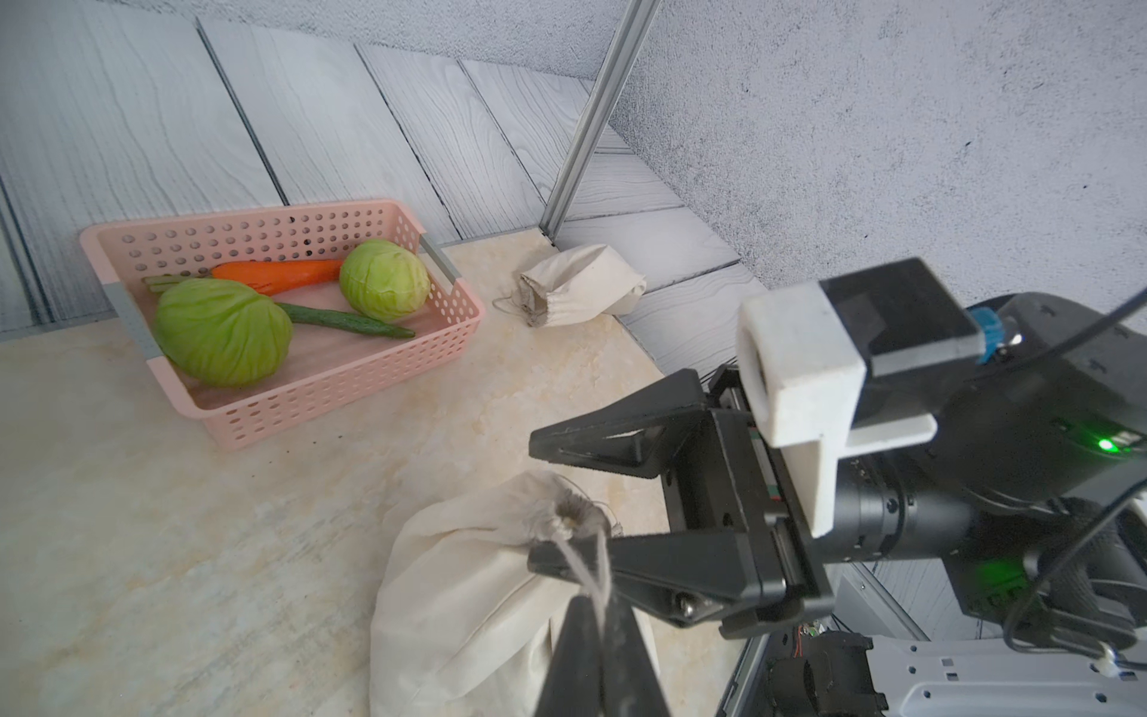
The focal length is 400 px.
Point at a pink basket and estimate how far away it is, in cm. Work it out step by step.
Location: (388, 359)
Opposite edges: (255, 209), (336, 406)
Span in pixels = sqrt((336 - 255)^2 + (406 - 209)^2) = 213 px
Real span ≈ 21.2 cm
Depth = focal length * real span / span in pixels = 400 * 21.2 / 213 = 39.8 cm
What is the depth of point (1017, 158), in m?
0.44
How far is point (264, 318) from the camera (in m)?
0.38
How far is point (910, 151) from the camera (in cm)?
49.1
